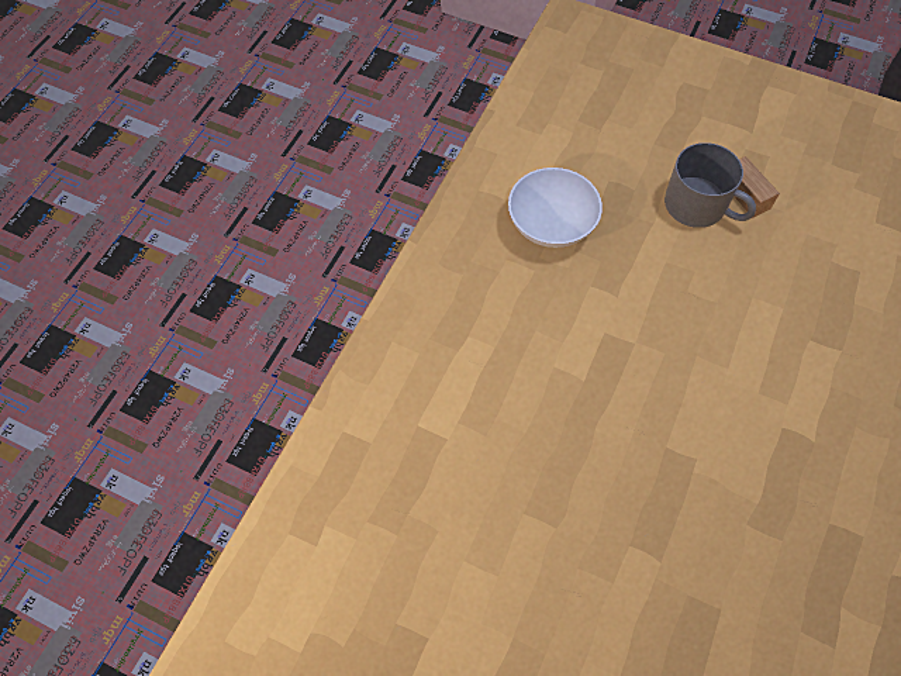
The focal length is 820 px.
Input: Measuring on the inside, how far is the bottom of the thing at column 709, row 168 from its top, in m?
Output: 0.070
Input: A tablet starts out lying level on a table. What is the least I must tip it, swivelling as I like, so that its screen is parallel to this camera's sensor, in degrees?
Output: 27
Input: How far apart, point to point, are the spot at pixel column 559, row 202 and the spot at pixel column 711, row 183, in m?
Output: 0.223
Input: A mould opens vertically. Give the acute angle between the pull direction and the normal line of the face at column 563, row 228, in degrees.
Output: 2
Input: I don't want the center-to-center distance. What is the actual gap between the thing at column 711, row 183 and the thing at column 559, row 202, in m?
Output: 0.101
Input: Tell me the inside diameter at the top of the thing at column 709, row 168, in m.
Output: 0.086
